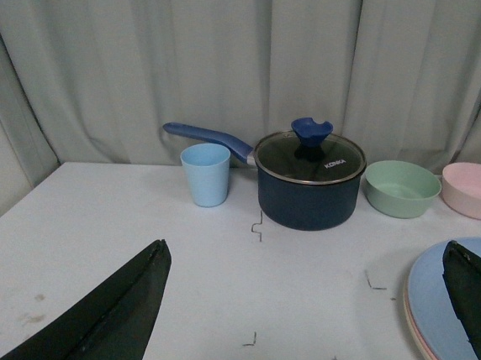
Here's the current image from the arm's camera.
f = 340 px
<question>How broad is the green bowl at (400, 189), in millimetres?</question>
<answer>Roughly 117 mm.</answer>
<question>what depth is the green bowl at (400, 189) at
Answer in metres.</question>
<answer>The green bowl at (400, 189) sits about 0.592 m away.</answer>
